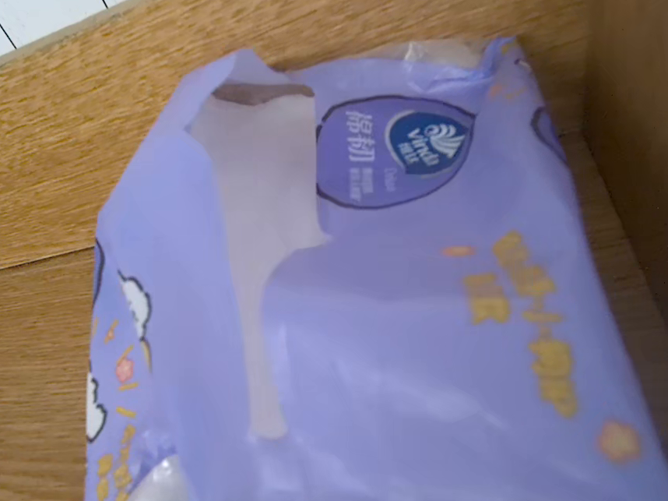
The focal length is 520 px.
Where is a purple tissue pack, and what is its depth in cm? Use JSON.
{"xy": [381, 337], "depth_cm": 8.2}
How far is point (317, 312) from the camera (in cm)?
8.7
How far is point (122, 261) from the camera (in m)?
0.113
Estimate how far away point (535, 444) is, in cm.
6.9
